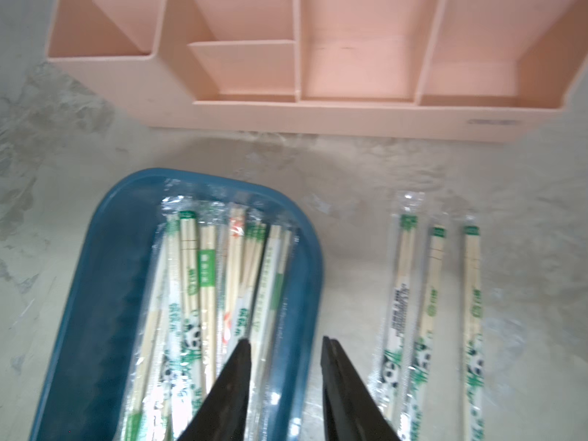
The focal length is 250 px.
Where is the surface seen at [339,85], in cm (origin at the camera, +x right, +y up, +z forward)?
(3.5, 9.7, 19.2)

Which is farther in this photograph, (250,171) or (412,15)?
(250,171)

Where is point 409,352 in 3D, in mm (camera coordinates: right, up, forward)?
(86, -92, 189)

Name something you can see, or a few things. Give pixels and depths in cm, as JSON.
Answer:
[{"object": "peach file organizer", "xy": [359, 76], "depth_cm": 19.1}]

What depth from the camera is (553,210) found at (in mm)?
192

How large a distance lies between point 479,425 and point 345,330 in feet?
0.347

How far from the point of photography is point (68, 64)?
0.160m

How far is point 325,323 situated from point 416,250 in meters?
0.091

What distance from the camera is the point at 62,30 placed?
0.165 metres

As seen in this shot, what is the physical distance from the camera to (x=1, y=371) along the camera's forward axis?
24.3 cm

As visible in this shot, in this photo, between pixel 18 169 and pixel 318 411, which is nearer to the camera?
pixel 318 411

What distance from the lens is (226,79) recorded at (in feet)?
0.670

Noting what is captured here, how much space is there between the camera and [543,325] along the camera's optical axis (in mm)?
183

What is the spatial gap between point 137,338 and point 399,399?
214 millimetres

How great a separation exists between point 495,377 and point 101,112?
1.394ft

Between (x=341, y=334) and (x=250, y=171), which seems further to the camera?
(x=250, y=171)

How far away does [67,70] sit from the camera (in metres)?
0.166

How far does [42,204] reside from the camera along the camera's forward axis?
26.3 centimetres
